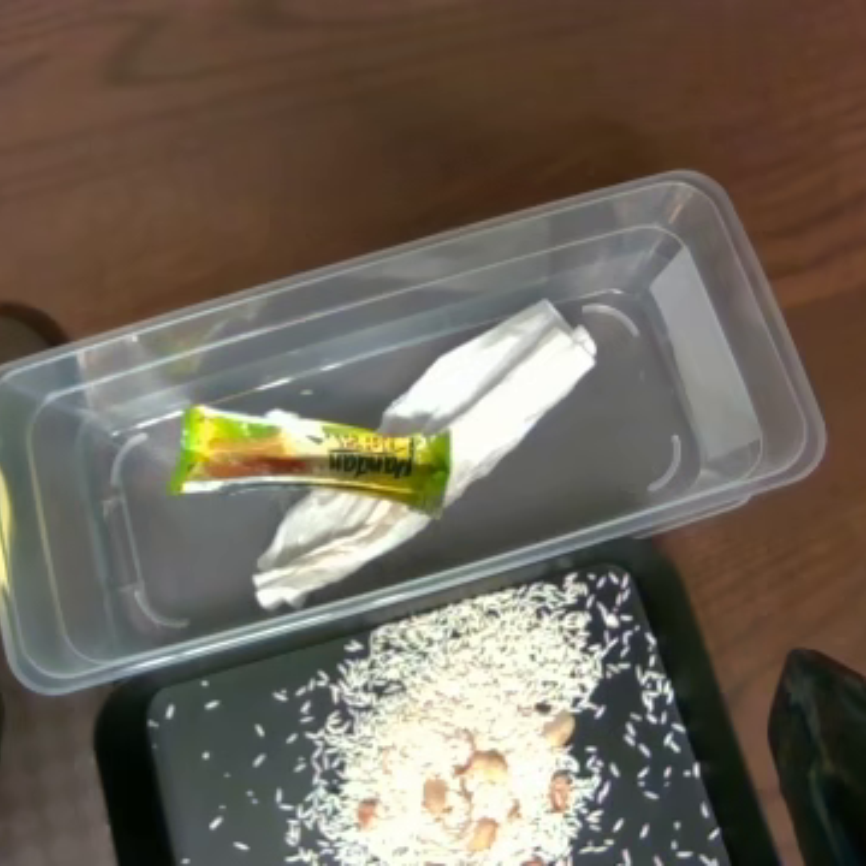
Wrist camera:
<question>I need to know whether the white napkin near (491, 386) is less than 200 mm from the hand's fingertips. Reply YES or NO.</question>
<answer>NO</answer>
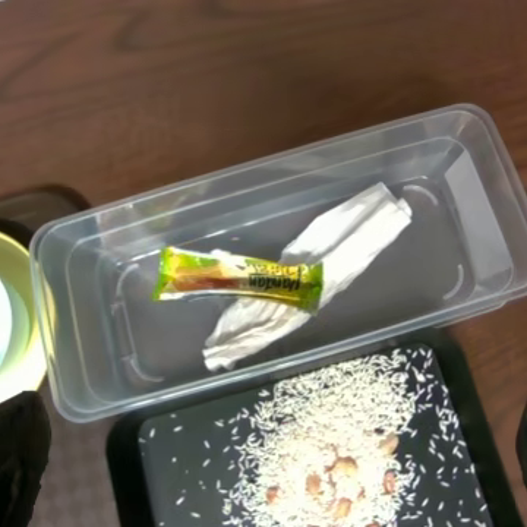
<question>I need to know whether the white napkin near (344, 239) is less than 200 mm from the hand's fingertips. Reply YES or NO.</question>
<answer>NO</answer>
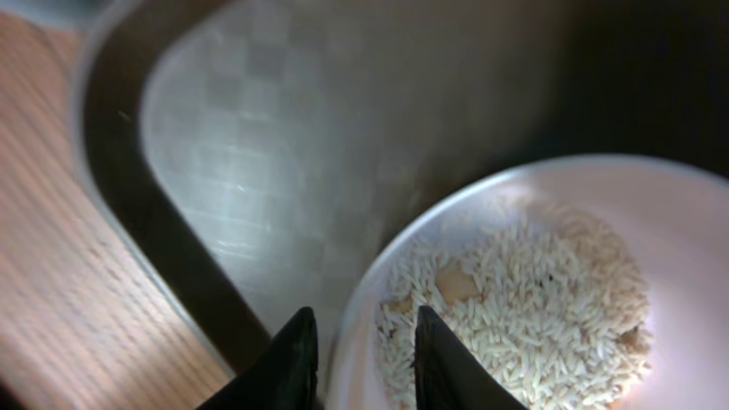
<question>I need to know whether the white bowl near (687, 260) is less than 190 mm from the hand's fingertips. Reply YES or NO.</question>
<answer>YES</answer>
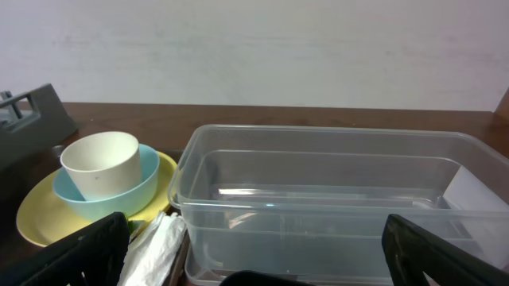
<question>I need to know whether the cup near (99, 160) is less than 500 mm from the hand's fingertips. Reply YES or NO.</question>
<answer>YES</answer>
